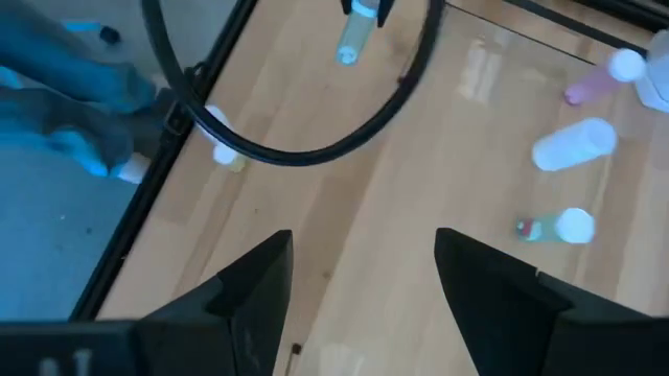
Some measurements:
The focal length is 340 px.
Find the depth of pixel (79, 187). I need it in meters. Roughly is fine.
1.22 meters
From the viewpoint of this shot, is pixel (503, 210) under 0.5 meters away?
yes
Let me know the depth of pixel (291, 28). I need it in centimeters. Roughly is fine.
50 centimeters
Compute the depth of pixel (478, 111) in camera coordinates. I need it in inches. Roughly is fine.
13 inches
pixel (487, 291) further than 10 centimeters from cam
no
